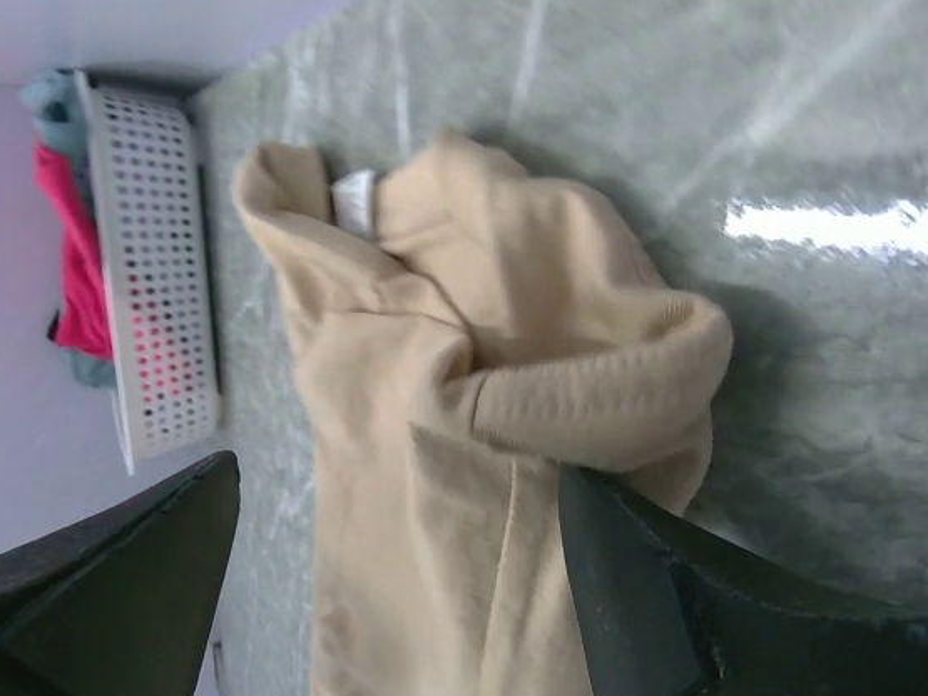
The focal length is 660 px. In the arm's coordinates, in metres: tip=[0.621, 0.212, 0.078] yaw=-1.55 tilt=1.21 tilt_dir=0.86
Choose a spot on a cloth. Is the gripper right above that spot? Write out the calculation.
Cloth: pixel (494, 343)
Going straight down, the gripper lands at: (474, 452)
Gap right in the picture ≈ -0.009 m, after correcting for the viewing angle (in raw pixels, the point is right of the landing spot)
Gap up in the picture ≈ 0.024 m
Picture right, in the arm's axes = (cos(yaw), sin(yaw)) = (cos(-1.55), sin(-1.55)) = (0.021, -1.000)
Picture up, in the arm's axes = (-sin(yaw), cos(yaw)) = (1.000, 0.021)
Move = gap right × picture right + gap up × picture up = -0.009 × (0.021, -1.000) + 0.024 × (1.000, 0.021) = (0.024, 0.010) m
Target = tip + move = (0.621, 0.212) + (0.024, 0.010) = (0.645, 0.222) m
Distance to move = √(0.024² + 0.010²) = 0.026 m
Lined up (within 0.02 m)? 0.026 ≥ 0.02, so no
